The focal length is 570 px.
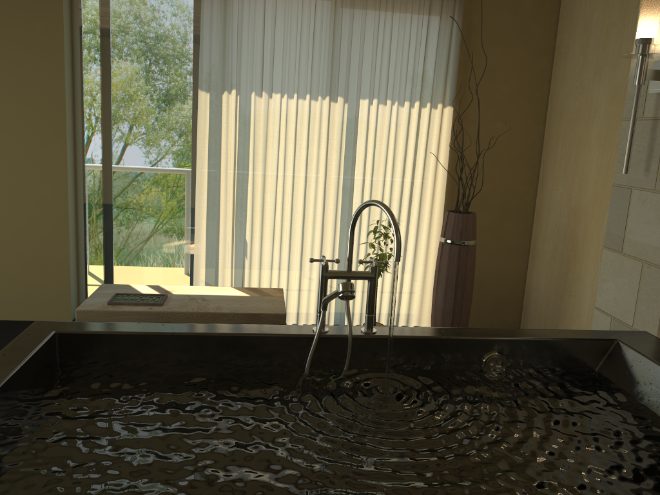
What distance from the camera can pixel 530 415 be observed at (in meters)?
1.65

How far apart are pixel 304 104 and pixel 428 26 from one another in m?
0.99

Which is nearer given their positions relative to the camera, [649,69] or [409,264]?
[649,69]

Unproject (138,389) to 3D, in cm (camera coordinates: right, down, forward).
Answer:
(-56, 44, 166)

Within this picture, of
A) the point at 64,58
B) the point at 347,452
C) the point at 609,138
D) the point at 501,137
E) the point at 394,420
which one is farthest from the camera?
the point at 501,137

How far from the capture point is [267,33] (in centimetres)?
374

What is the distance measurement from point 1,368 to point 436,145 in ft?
10.3

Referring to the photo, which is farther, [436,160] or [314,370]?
[436,160]

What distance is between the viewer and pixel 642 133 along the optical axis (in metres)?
2.55

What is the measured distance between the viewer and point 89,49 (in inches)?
151

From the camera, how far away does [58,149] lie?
3.76m

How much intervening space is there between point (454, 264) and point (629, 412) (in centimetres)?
174

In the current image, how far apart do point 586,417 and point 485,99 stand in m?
2.83

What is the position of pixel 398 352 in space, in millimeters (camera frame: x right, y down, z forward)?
(229, 381, 1910)

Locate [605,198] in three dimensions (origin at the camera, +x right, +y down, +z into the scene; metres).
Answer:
(1.62, -0.24, 3.36)

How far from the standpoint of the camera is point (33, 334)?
1731 mm

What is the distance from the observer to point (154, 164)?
4.01m

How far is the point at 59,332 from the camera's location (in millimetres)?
1769

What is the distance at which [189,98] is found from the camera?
13.0 feet

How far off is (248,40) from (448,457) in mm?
3076

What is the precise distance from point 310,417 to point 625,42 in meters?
2.88

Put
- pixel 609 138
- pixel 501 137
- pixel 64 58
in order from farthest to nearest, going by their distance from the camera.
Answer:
pixel 501 137
pixel 64 58
pixel 609 138
